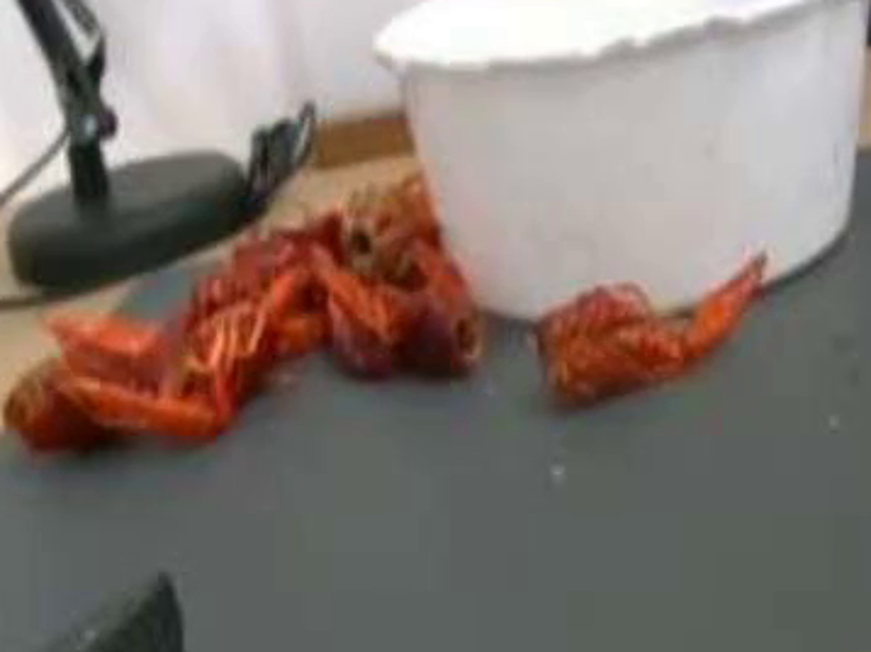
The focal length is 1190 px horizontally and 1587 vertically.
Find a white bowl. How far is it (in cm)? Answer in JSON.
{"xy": [636, 117], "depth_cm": 43.9}
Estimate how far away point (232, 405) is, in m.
0.470
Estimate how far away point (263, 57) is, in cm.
85.0
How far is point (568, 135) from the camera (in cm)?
44.6
